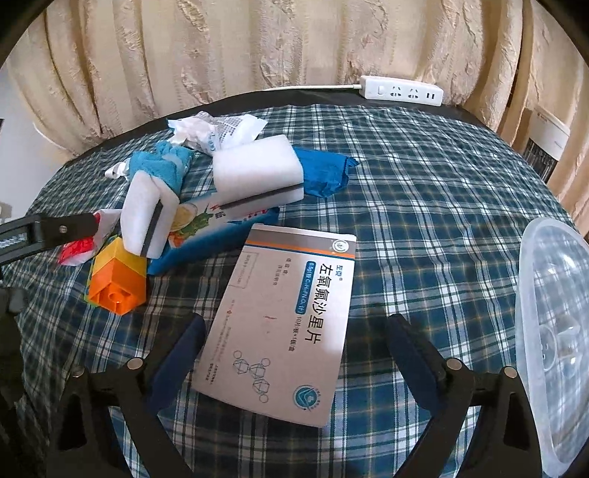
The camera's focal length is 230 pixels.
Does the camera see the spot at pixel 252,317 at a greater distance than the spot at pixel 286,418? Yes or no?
Yes
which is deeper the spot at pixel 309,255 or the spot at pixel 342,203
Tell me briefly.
Farther: the spot at pixel 342,203
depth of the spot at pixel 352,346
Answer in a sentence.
I'd say 107 millimetres.
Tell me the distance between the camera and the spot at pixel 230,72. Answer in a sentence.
That's 353 millimetres.
